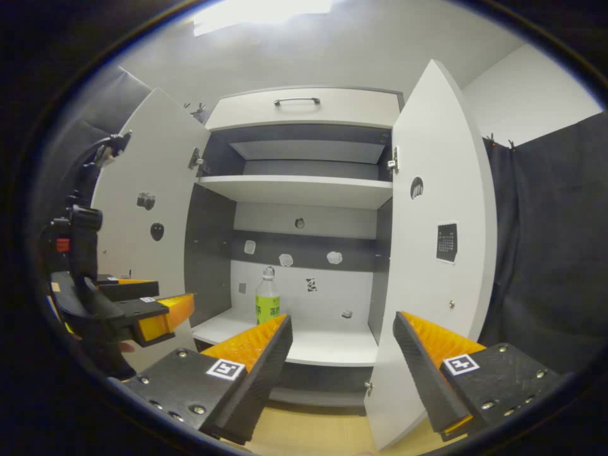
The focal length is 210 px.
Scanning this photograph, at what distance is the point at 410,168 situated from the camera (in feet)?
0.904

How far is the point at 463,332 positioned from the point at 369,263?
20.04 inches

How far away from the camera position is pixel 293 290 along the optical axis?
64.1 cm

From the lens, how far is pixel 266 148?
59.9 centimetres

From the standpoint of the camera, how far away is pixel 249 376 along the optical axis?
67 mm

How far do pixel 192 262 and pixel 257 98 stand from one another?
0.524 metres

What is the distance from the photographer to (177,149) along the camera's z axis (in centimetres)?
34.6

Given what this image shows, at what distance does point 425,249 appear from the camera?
21.2 cm

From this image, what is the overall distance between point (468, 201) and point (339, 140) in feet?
1.463

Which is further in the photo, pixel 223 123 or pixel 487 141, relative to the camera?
pixel 487 141

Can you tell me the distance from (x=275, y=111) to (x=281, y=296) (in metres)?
0.628

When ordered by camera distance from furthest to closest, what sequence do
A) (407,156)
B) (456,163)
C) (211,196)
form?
1. (211,196)
2. (407,156)
3. (456,163)

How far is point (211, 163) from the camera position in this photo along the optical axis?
49.4 centimetres

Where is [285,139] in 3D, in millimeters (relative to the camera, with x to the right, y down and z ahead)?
(-62, -282, 520)

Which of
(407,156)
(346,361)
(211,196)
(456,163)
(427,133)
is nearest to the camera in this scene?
(456,163)

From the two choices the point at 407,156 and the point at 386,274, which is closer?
the point at 407,156

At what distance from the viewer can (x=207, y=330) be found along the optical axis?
463 millimetres

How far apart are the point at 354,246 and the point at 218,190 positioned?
17.87 inches

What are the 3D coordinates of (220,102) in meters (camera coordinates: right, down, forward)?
(-0.271, -0.418, 0.458)

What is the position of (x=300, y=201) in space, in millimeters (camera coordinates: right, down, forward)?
(-12, -89, 606)

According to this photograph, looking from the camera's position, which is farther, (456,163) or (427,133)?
(427,133)

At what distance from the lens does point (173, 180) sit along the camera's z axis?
360 millimetres

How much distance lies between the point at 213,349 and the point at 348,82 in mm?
2314
